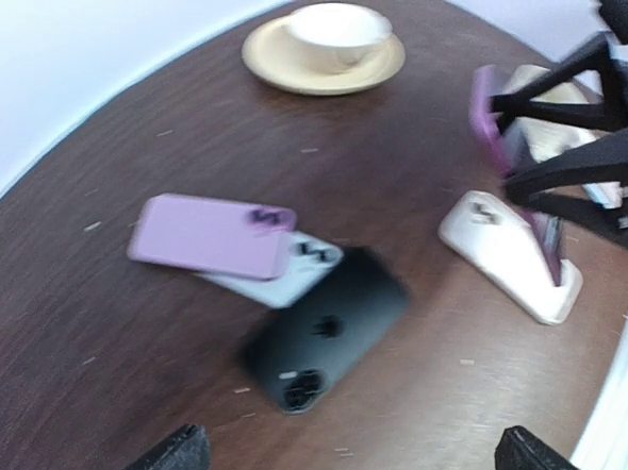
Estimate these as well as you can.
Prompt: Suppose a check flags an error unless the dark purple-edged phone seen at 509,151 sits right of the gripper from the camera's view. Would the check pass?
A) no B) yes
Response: B) yes

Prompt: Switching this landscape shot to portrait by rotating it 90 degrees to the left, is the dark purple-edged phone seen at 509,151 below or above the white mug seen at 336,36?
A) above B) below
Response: A) above

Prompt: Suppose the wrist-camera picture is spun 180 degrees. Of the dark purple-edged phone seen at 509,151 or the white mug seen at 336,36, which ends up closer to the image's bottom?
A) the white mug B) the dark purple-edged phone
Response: A) the white mug

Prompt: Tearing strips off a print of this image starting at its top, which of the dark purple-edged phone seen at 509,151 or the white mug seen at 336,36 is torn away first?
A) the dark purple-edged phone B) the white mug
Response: B) the white mug

